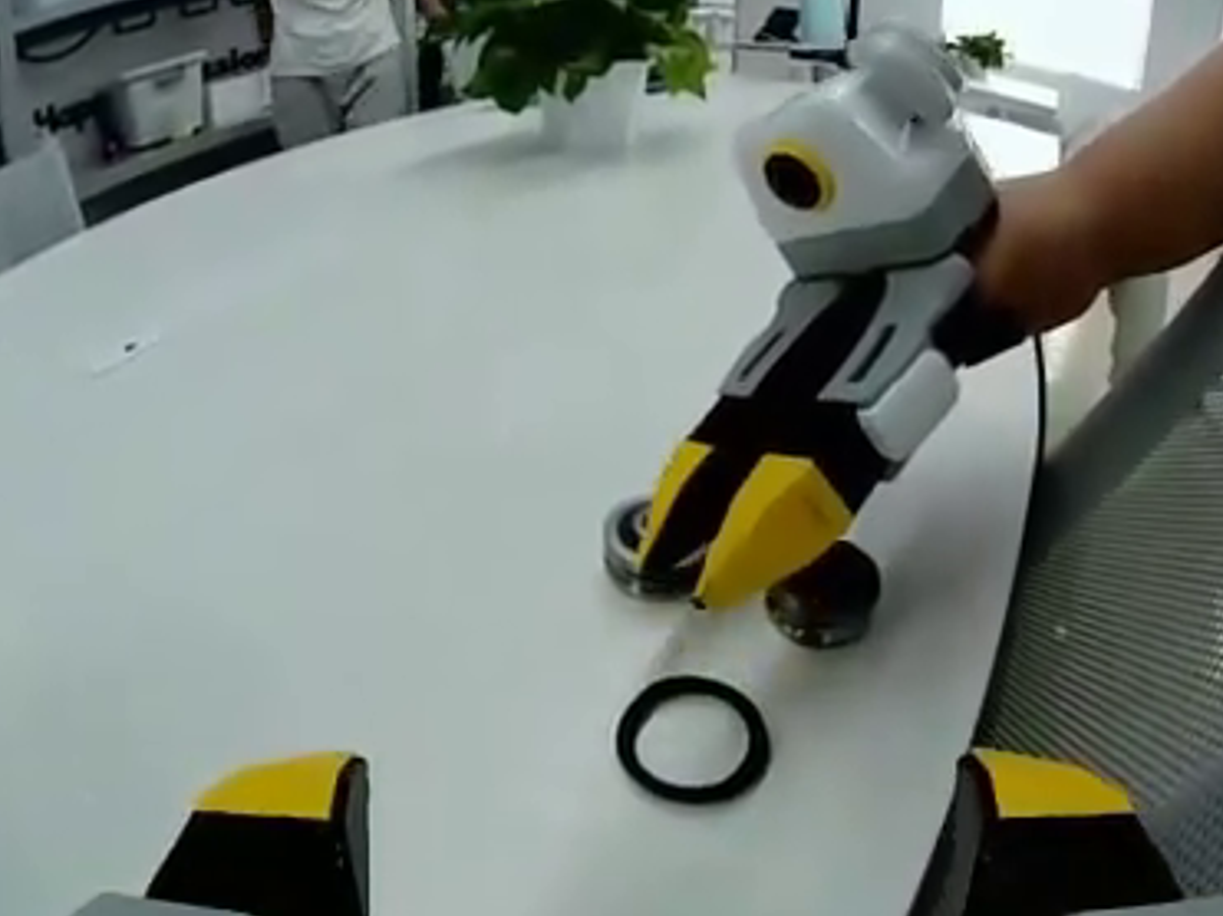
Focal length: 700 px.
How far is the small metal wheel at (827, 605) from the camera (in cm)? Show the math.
Physical span ≈ 4.1 cm
Endpoints: (786, 635), (877, 570)
Apparent span = √((877 − 786)² + (635 − 570)²) = 112 px
Distance = focal length × physical span ÷ apparent span = 700 × 4.1 ÷ 112 = 25.6 cm
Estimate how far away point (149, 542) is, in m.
0.26
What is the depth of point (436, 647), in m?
0.23
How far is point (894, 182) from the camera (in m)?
0.20
